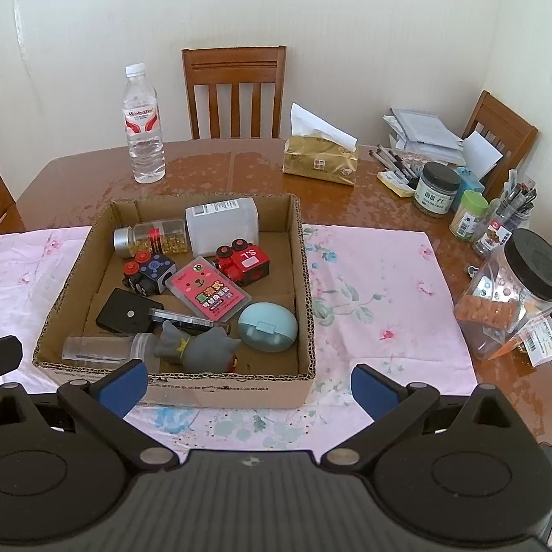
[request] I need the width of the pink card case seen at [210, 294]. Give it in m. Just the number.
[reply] 0.05
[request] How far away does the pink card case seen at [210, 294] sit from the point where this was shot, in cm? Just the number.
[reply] 33
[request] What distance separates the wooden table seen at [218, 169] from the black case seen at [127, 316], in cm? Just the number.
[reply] 35
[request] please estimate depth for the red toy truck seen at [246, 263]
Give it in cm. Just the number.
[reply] 35
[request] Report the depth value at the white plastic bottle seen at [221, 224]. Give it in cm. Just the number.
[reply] 36
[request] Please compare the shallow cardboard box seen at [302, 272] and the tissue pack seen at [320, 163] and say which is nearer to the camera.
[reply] shallow cardboard box
